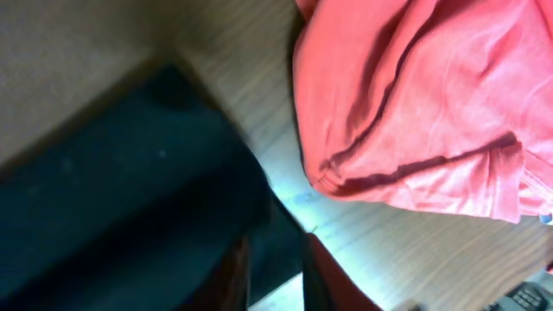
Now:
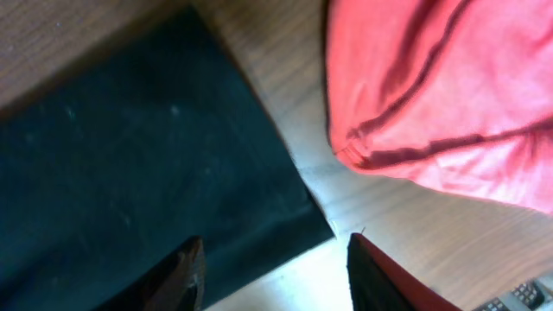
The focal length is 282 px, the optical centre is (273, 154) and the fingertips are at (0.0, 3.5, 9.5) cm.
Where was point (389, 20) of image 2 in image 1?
[347, 66]
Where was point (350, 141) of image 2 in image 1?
[324, 172]
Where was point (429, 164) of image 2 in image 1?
[400, 187]
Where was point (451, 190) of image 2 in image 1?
[424, 209]
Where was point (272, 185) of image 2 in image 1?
[258, 213]
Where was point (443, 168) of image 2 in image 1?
[413, 189]
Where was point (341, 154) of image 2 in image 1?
[317, 184]
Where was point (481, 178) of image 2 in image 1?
[450, 196]
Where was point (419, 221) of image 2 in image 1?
[400, 239]
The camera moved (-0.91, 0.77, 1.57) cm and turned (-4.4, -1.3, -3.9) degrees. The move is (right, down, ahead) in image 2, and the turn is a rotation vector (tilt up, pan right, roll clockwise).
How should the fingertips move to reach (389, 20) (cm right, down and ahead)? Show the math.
Match in image 1: (347, 66)
Lens distortion: small
Corrected for the turn = (347, 66) rotated by (4.4, 1.3, 3.9) degrees = (363, 47)
Parallax in y = 47 - 20 = 27 px
Pixels from centre = 47 - 154 = -107 px
Depth = (focal length · move down - pixels from centre · move ahead) / parallax = (282 · 0.77 - (-107) · 1.57) / 27 = (217.14 - (-167.99)) / 27 = 385.13 / 27 = 14.3 cm
Right of the camera = (x - centre x) · depth / focal length = (389 - 273) · 14.3 / 282 = 5.9 cm
Down from the camera = (y - centre y) · depth / focal length = (20 - 154) · 14.3 / 282 = -6.8 cm
Offset = (right, down, depth) - fingertips = (5.9, -6.8, 14.3) - (0.0, 3.5, 9.5) = (5.9, -10.3, 4.8) cm
Between the fingers? no
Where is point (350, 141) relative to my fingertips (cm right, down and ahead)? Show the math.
Match in image 1: (324, 172)
Lens distortion: small
Corrected for the turn = (324, 172) rotated by (4.4, 1.3, 3.9) degrees = (330, 154)
Parallax in x = 330 - 350 = -20 px
Pixels from centre = 330 - 273 = 57 px
Depth = (focal length · move right - pixels from centre · move ahead) / parallax = (282 · (-0.91) - 57 · 1.57) / (-20) = (-256.62 - 89.49) / (-20) = -346.11 / (-20) = 17.3 cm
Right of the camera = (x - centre x) · depth / focal length = (350 - 273) · 17.3 / 282 = 4.7 cm
Down from the camera = (y - centre y) · depth / focal length = (141 - 154) · 17.3 / 282 = -0.8 cm
Offset = (right, down, depth) - fingertips = (4.7, -0.8, 17.3) - (0.0, 3.5, 9.5) = (4.7, -4.3, 7.8) cm
Between the fingers? no
